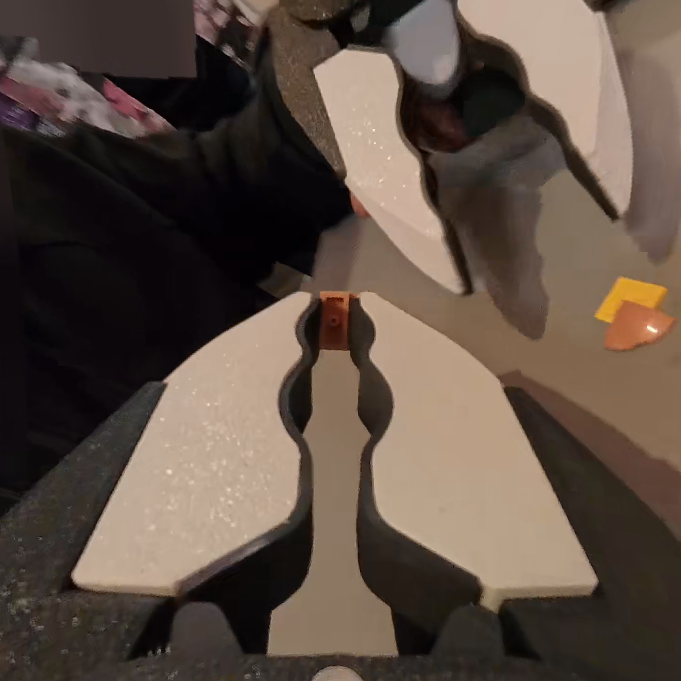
### Which is more close to camera, the spot at (90, 570) or the spot at (507, 211)?
spot at (90, 570)

### In three-dimensional space, how far apart are the spot at (669, 55) and the spot at (413, 387)? I need it in cm. Number only.
20.8

### delta depth the spot at (526, 31) vs the spot at (593, 559)? I need it in cm. Number only.
8.5

